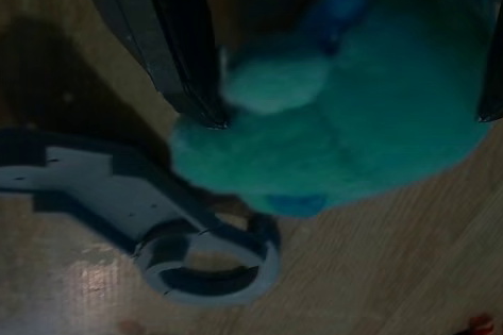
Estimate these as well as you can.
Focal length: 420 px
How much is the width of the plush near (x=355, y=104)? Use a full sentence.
A gripper closing on the plush near (x=355, y=104) needs an opening of about 5.6 centimeters.

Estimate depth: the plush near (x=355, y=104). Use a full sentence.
The camera is separated from the plush near (x=355, y=104) by 10.8 centimeters.

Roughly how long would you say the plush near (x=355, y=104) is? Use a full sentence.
The longest visible dimension of the plush near (x=355, y=104) is 9.2 centimeters.

